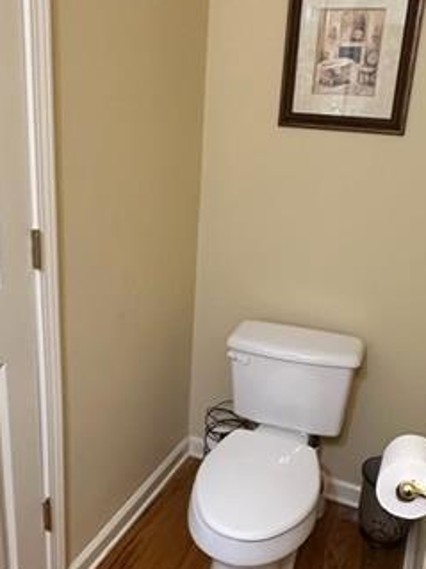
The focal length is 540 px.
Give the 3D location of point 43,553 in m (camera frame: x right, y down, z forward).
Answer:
(-0.45, 0.72, 1.43)

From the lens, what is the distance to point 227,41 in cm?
179

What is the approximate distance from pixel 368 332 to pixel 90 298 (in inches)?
37.4

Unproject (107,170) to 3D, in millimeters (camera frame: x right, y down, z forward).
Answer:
(-272, -295, 1408)

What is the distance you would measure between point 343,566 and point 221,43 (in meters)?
1.77

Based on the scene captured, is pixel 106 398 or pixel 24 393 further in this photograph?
pixel 106 398

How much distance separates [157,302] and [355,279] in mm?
672

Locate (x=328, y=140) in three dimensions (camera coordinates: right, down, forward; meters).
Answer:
(0.37, -0.46, 1.73)

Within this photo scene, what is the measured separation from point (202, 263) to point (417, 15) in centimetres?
105

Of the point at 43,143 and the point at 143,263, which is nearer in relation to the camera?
the point at 43,143

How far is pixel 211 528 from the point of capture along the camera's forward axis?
52.8 inches

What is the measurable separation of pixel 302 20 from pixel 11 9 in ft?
3.12

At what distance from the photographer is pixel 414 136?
1.62 m

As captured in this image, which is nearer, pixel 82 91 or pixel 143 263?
pixel 82 91

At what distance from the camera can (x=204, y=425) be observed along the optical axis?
2.21m

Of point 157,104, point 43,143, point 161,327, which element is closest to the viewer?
point 43,143

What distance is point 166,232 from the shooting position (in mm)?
1775

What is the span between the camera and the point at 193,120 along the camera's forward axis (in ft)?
5.93

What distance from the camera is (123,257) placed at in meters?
1.55

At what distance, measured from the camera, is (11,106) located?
3.55ft

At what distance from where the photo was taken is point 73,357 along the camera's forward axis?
1408 millimetres

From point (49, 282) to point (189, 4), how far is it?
997mm

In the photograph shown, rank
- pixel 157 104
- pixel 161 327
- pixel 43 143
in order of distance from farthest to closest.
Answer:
pixel 161 327 > pixel 157 104 > pixel 43 143
